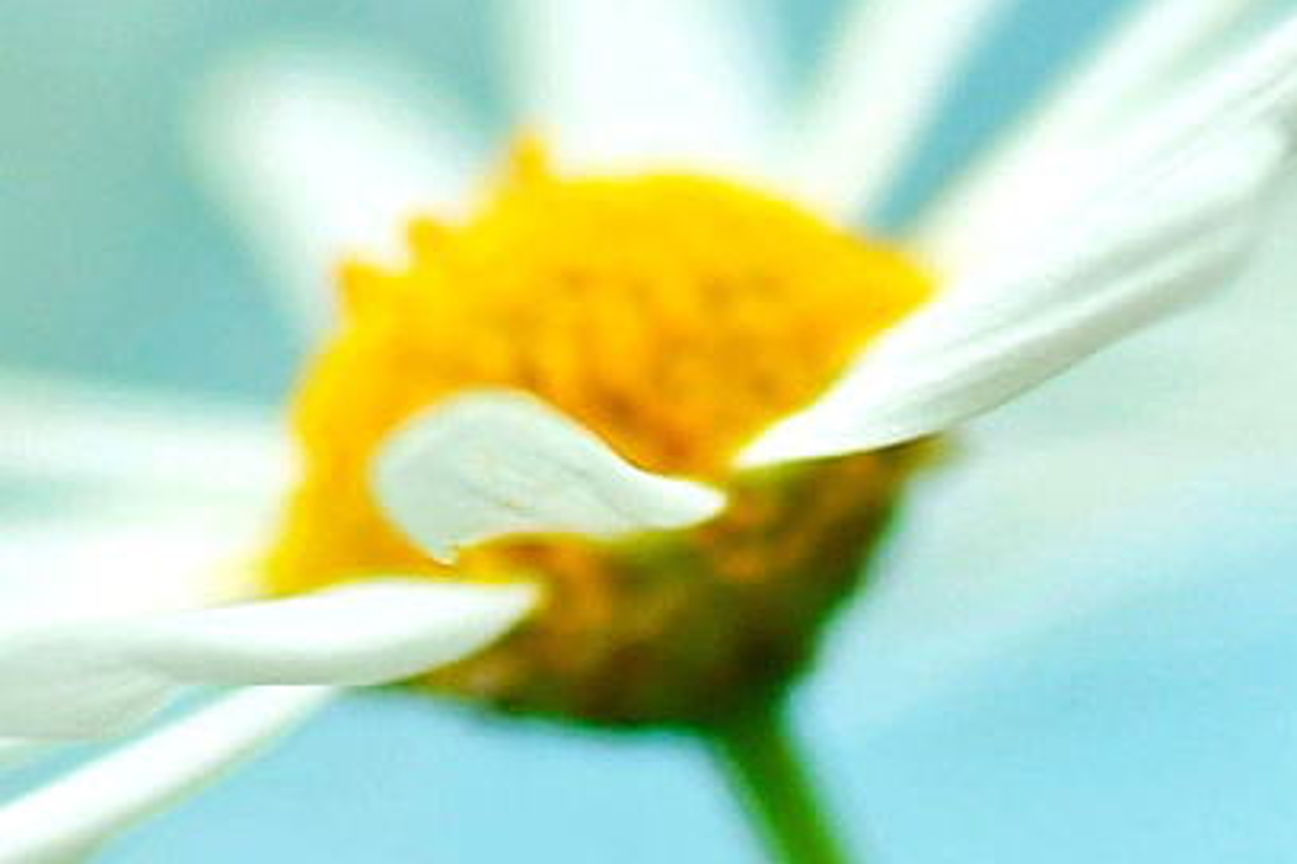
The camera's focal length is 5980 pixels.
Hey, how wide's the yellow disc floret @ (651, 387) (inches)? Tell me briefly.

roughly 0.6 inches

Tell me the distance from the camera to the yellow disc floret @ (651, 387). Measure in inches. Tell me briefly.

Estimated at 6.4 inches.

